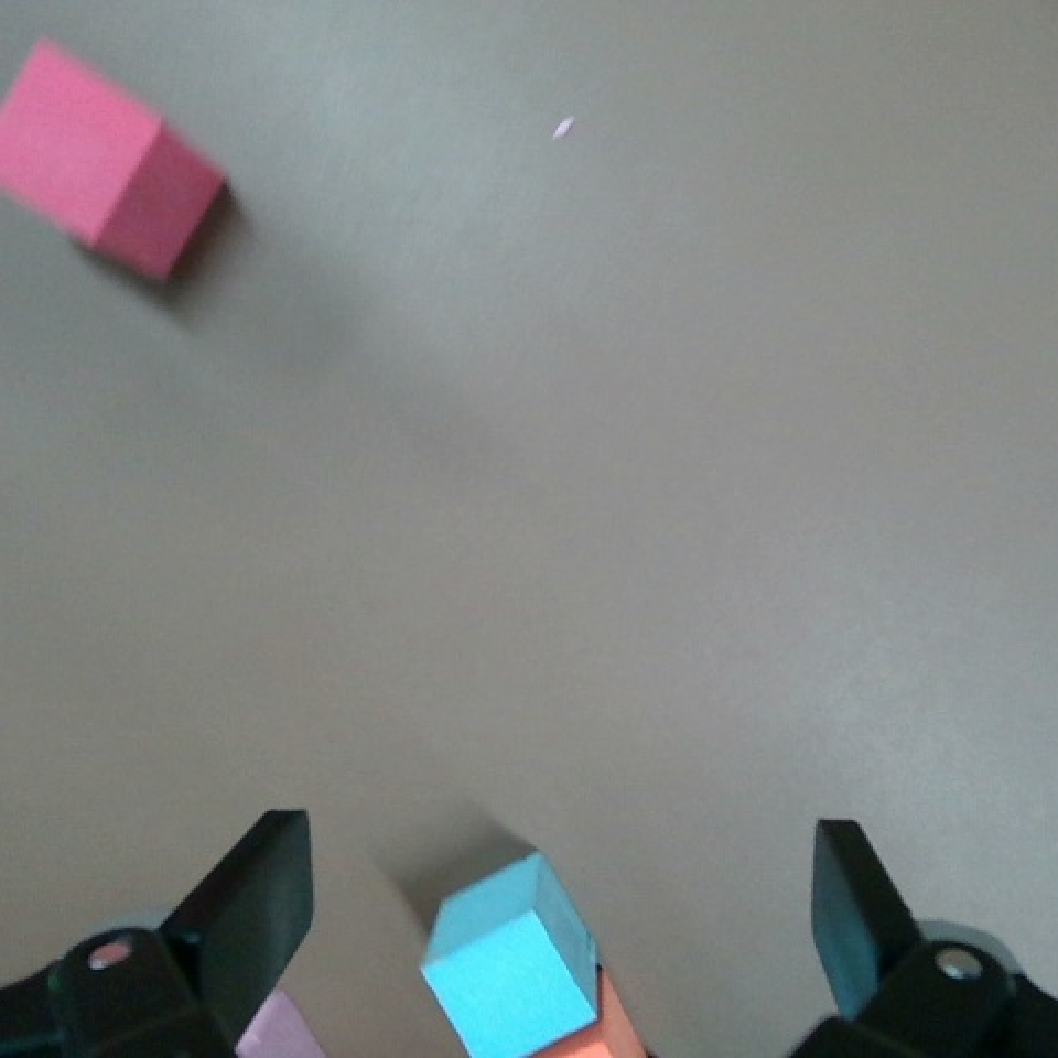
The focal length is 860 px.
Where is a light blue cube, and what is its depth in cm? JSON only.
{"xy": [508, 962], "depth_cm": 37.2}
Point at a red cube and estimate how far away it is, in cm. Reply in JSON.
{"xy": [98, 159], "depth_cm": 35.3}
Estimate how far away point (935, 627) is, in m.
0.433
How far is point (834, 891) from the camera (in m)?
0.136
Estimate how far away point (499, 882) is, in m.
0.423
